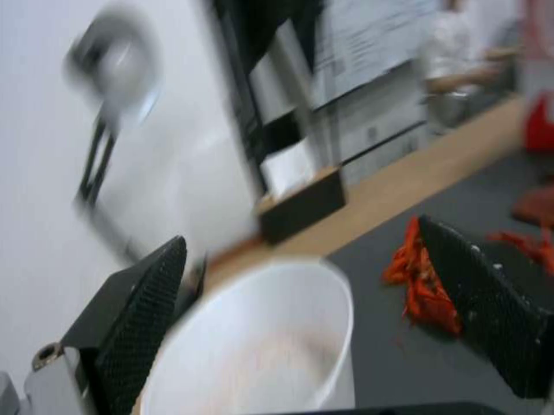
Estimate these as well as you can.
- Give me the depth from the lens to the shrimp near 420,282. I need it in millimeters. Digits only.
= 360
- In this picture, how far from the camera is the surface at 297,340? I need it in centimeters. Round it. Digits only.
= 35
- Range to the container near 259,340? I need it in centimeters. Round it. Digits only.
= 38
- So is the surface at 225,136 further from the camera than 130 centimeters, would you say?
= No
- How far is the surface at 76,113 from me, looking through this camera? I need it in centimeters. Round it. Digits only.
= 67
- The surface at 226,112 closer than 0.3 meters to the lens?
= No
